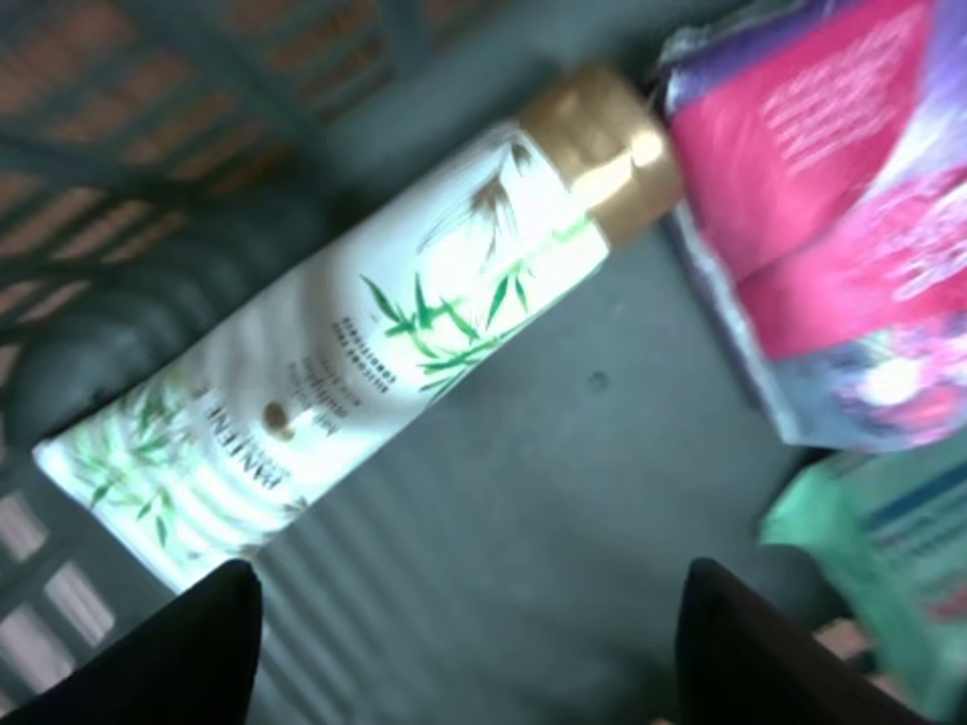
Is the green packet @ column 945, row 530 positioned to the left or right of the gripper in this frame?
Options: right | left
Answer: right
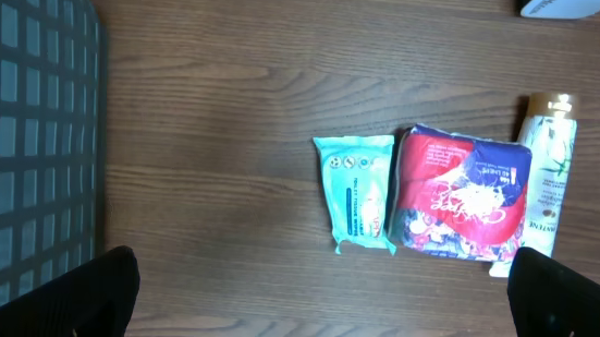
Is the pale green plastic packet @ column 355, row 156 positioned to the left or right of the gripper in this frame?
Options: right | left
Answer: right
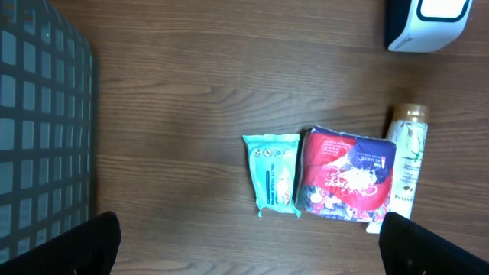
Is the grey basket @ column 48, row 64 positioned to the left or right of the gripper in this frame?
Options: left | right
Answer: left
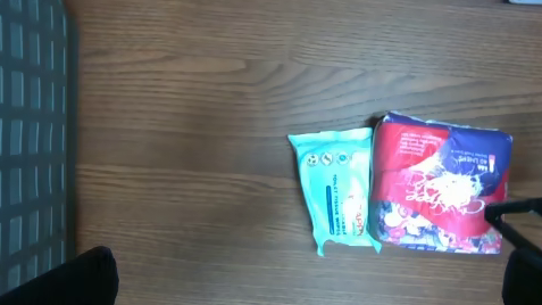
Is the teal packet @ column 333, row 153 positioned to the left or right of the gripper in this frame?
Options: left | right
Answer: right
